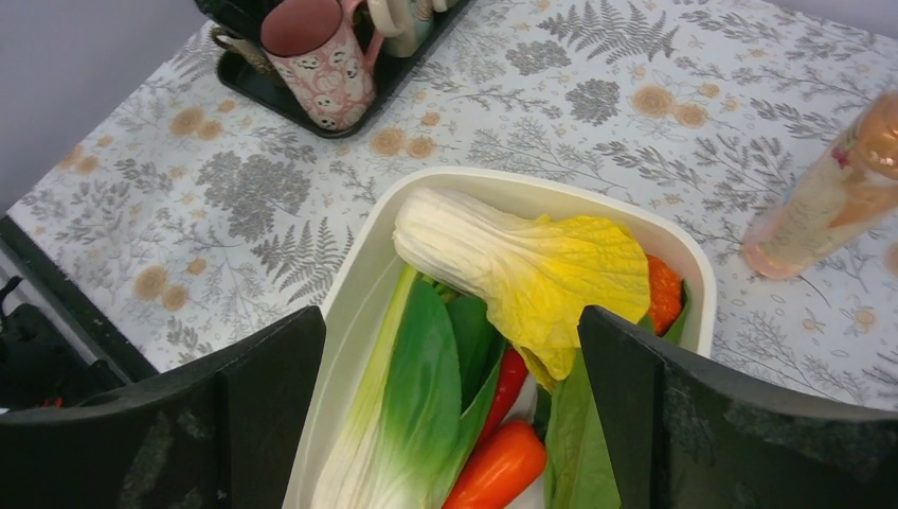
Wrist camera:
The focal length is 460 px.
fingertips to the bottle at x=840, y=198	27.9 centimetres.
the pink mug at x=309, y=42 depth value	44.9 centimetres.
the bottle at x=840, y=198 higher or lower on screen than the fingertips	Higher.
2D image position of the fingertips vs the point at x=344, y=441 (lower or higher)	Higher.
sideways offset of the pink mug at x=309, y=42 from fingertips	14.1 centimetres left.
